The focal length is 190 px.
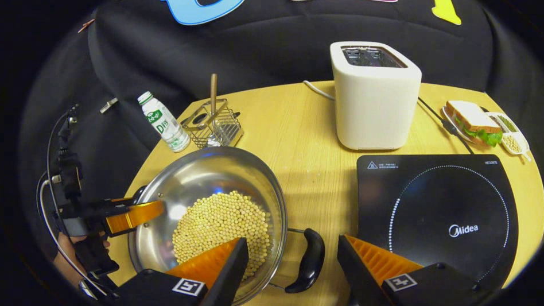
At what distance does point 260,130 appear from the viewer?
43.8 centimetres

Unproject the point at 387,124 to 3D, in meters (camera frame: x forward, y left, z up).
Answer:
(0.239, -0.173, 0.052)

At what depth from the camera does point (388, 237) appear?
0.152m

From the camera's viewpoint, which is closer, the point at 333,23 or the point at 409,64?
the point at 409,64

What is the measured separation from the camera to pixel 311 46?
1.732 feet

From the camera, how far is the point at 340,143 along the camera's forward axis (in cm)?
33.5

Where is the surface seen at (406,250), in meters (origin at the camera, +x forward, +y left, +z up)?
(0.132, -0.142, -0.118)

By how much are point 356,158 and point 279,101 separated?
1.013ft

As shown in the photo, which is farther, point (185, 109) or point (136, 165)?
point (136, 165)

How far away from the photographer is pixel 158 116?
1.266 feet

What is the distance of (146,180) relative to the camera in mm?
441

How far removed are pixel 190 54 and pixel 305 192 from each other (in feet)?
2.184

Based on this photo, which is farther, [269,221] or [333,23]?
[333,23]

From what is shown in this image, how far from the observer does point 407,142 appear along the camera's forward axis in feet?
0.924

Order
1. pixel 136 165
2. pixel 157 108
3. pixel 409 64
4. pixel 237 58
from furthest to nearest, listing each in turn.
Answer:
pixel 136 165
pixel 237 58
pixel 157 108
pixel 409 64

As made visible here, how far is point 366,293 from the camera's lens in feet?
0.207

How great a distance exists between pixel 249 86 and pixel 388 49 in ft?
1.790

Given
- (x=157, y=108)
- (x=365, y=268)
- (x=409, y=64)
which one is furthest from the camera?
(x=157, y=108)

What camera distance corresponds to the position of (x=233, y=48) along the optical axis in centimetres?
56.7

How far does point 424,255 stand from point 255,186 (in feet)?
0.820

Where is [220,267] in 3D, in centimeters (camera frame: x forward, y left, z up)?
(9.6, 3.6, -8.4)

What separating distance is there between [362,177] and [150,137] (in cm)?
88.1

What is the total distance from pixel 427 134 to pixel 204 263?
42.2 centimetres
